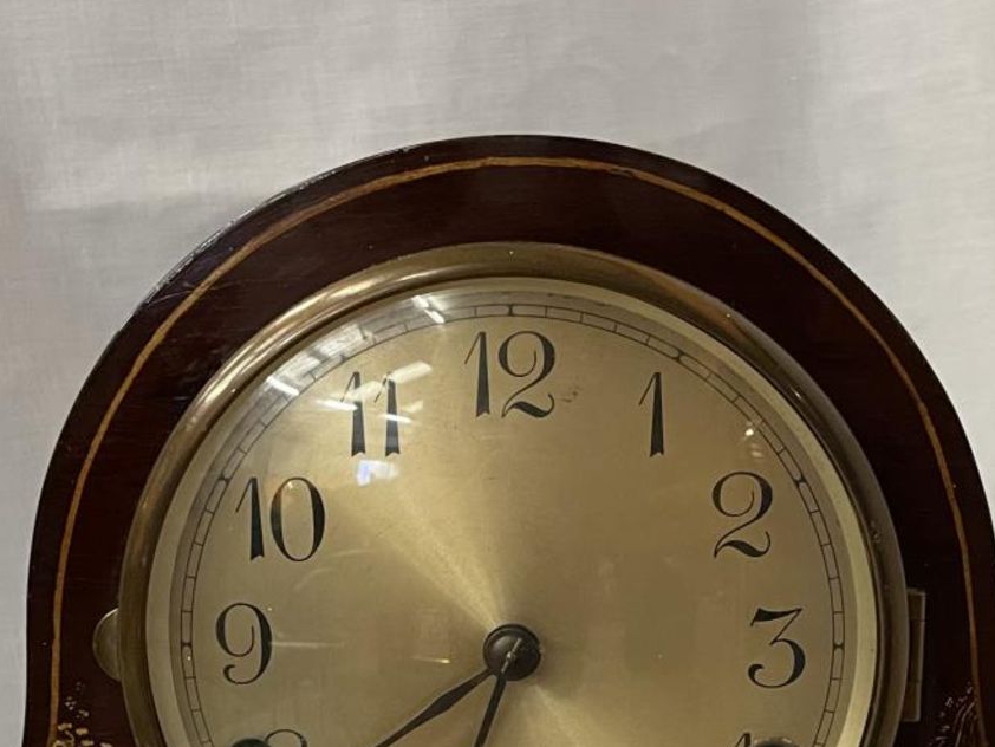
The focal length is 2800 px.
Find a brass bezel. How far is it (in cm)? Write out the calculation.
Pixel: (598, 278)
Edge pixels: (129, 544), (918, 653)
Span in the image = sqrt((918 - 129)**2 + (653 - 544)**2) = 796 px
Physical span ~ 15.8 cm
Distance from the camera = focal length * physical span / span in the image = 2800 * 15.8 / 796 = 55.6 cm
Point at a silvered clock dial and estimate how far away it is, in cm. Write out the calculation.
Pixel: (512, 630)
Edge pixels: (144, 507), (886, 739)
Span in the image = sqrt((886 - 144)**2 + (739 - 507)**2) = 777 px
Physical span ~ 15.6 cm
Distance from the camera = focal length * physical span / span in the image = 2800 * 15.6 / 777 = 56.2 cm
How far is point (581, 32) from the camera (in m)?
0.708
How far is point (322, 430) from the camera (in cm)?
55.5
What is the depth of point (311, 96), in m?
0.712
